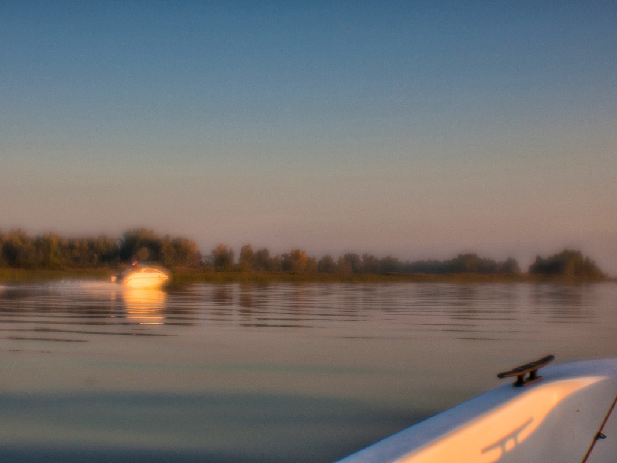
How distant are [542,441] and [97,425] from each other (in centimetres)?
380

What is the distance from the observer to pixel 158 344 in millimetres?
9761

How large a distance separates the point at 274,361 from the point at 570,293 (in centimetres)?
3074

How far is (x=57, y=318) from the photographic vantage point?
14467 millimetres

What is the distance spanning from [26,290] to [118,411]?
29769 millimetres

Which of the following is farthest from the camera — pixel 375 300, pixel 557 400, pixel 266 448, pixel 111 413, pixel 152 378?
pixel 375 300

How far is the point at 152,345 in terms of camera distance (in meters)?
9.69

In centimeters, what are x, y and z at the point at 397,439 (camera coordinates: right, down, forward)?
(40, 93, 244)

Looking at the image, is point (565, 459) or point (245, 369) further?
point (245, 369)

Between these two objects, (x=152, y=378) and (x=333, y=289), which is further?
(x=333, y=289)

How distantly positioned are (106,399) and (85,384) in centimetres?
83

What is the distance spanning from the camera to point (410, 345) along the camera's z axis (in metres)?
9.64

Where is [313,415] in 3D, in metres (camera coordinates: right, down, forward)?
(0.05, 1.80, 5.37)

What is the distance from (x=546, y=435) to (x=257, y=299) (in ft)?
70.7

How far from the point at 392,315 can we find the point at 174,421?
1131 centimetres

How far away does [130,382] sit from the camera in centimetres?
673

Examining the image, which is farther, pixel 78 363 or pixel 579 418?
pixel 78 363

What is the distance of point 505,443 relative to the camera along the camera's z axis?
9.49 ft

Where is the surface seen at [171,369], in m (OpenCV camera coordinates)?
(-1.88, 1.88, 7.52)

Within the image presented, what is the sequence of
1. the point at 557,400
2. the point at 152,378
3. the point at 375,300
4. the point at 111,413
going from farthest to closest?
the point at 375,300 → the point at 152,378 → the point at 111,413 → the point at 557,400

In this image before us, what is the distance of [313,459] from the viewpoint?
4.17 metres

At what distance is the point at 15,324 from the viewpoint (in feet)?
41.9

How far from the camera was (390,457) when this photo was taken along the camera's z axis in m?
2.23
